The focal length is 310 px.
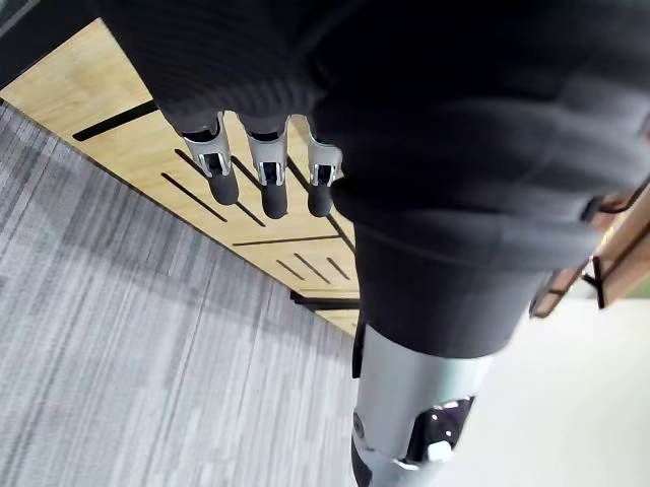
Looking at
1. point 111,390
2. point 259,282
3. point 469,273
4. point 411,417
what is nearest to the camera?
point 469,273

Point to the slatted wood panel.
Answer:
(153, 153)

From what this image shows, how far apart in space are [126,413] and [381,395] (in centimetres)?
84.3

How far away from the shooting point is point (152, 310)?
2.590 ft

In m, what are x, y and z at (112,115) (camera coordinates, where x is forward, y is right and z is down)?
(0.574, -0.411, -0.259)

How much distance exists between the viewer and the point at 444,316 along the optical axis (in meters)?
0.080

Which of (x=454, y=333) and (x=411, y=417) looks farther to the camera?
(x=411, y=417)

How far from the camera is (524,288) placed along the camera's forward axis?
73 millimetres

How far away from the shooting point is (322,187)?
169 millimetres

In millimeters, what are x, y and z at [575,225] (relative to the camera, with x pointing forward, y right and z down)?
(65, 51, -6)

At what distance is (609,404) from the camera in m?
1.563

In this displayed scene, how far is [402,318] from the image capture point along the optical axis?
95mm

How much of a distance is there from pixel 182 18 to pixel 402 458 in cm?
16.1

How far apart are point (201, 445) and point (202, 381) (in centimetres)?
17.6

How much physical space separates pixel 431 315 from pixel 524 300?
0.084 ft

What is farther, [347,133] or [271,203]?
[271,203]

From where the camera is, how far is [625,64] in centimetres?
5.2

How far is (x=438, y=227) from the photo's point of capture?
6.0cm
